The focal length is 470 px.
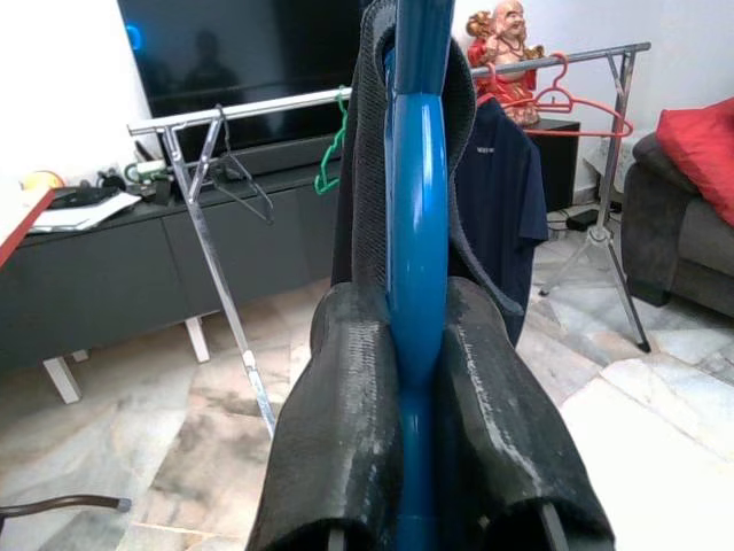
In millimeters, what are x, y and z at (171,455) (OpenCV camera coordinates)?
(-499, 453, 1142)

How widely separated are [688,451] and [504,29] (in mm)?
1449

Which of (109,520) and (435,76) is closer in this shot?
(435,76)

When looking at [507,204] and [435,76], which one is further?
[507,204]

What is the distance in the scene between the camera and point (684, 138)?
1239 mm

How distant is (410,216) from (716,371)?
1508 mm

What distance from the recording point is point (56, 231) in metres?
1.107

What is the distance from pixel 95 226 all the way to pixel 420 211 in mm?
1274

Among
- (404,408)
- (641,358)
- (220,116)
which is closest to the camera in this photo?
(404,408)

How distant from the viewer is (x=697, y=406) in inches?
44.44

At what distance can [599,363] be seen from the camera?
1.301 meters

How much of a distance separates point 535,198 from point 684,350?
0.742 meters

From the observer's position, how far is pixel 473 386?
0.211 feet

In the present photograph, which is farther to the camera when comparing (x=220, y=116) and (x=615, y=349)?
(x=615, y=349)

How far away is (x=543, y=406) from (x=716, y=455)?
125.6 cm

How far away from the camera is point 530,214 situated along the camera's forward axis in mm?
1011

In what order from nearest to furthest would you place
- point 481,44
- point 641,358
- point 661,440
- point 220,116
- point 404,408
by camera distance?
point 404,408, point 220,116, point 661,440, point 641,358, point 481,44

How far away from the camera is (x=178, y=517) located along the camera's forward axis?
98.6cm

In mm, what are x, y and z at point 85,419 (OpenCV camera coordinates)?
(-805, 410, 1286)

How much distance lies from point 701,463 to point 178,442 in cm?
122.9

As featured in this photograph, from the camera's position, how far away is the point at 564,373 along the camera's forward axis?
1.276 m

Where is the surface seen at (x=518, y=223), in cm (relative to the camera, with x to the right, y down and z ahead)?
(34.0, -11.7, 105.6)

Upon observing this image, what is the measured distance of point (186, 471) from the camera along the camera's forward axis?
1095 mm
